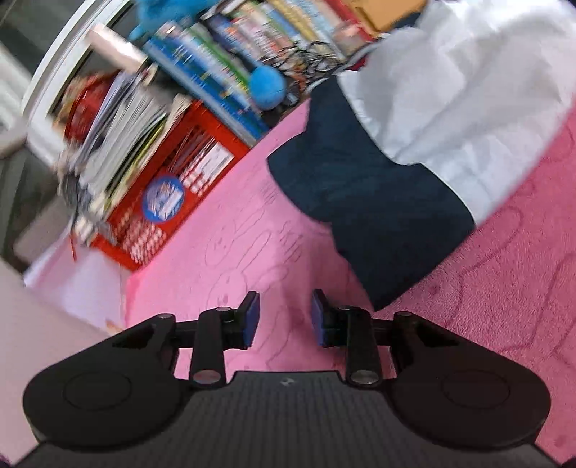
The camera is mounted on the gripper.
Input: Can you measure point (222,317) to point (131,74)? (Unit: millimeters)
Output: 458
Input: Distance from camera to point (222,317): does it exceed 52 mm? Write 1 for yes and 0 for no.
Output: 1
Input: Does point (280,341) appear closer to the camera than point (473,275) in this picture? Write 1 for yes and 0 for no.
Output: 0
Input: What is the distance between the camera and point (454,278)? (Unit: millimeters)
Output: 111
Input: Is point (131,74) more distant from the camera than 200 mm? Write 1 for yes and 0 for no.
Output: 1
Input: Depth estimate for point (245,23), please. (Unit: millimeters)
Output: 387
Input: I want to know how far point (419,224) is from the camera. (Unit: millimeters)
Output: 120
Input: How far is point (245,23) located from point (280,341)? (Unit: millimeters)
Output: 519
